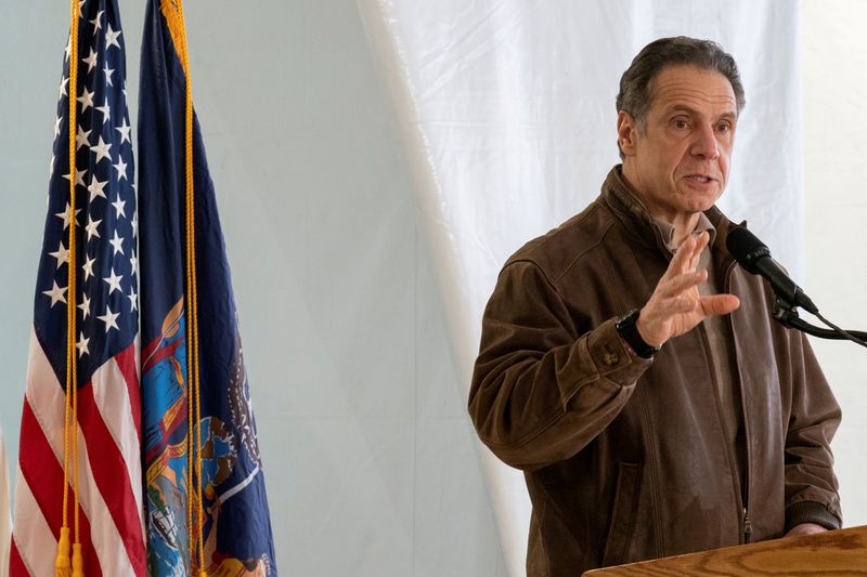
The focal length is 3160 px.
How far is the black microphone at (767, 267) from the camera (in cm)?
384.7
